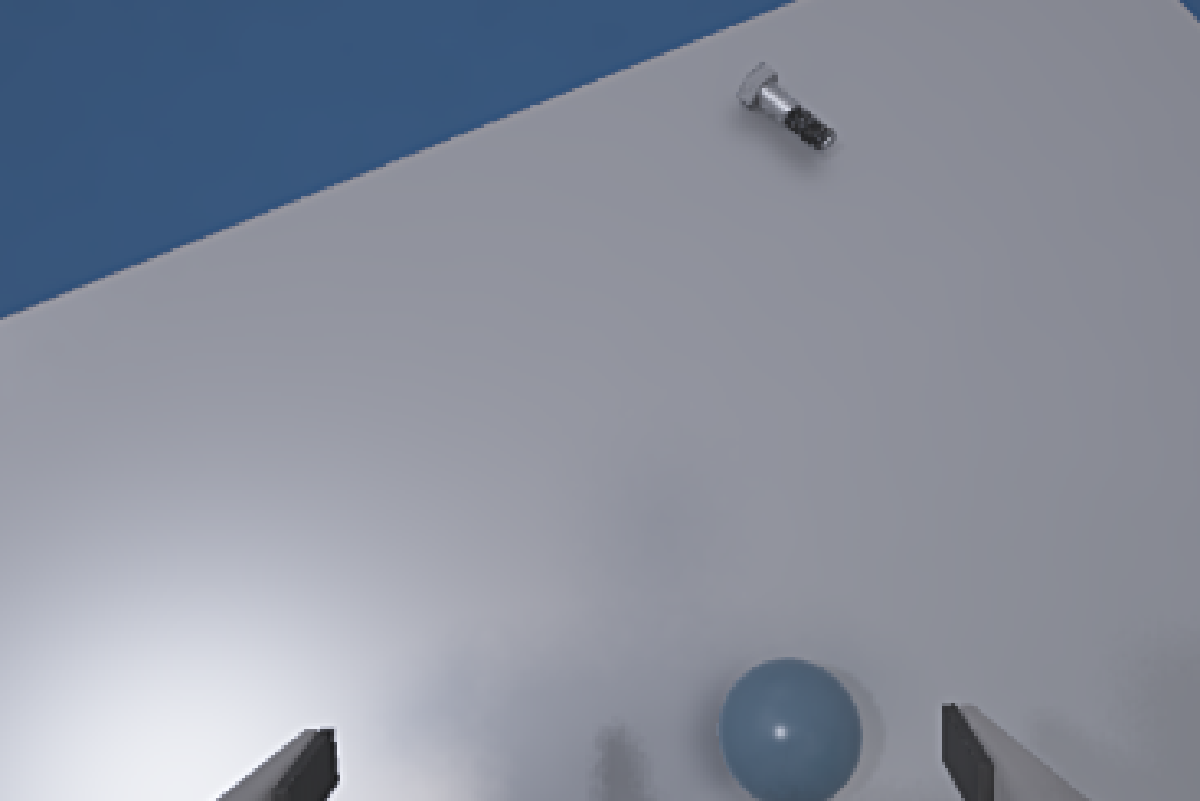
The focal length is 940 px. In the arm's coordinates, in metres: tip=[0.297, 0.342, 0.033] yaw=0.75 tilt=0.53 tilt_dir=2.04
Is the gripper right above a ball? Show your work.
Ball: pixel (789, 733)
Where the gripper would land: (592, 755)
Error right in the image ≈ 0.049 m
Error up in the image ≈ 0.003 m
Image right, in the arm's axes = (cos(yaw), sin(yaw)) = (cos(0.75), sin(0.75)) = (0.732, 0.682)
Image up, in the arm's axes = (-sin(yaw), cos(yaw)) = (-0.682, 0.732)
Move = error right · image right + error up · image up = 0.049 · (0.732, 0.682) + 0.003 · (-0.682, 0.732) = (0.034, 0.036) m
Target = tip + move = (0.297, 0.342) + (0.034, 0.036) = (0.331, 0.378) m
Length of the move = √(0.034² + 0.036²) = 0.050 m
Lined up (within 0.02 m)? 0.050 ≥ 0.02, so no
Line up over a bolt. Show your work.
Bolt: pixel (783, 109)
Where the gripper would land: (592, 755)
Error right in the image ≈ 0.072 m
Error up in the image ≈ 0.224 m
Image right, in the arm's axes = (cos(yaw), sin(yaw)) = (cos(0.75), sin(0.75)) = (0.732, 0.682)
Image up, in the arm's axes = (-sin(yaw), cos(yaw)) = (-0.682, 0.732)
Move = error right · image right + error up · image up = 0.072 · (0.732, 0.682) + 0.224 · (-0.682, 0.732) = (-0.100, 0.213) m
Target = tip + move = (0.297, 0.342) + (-0.100, 0.213) = (0.197, 0.555) m
Length of the move = √((-0.100)² + 0.213²) = 0.235 m
Lined up already (within 0.02 m)? 0.235 ≥ 0.02, so no
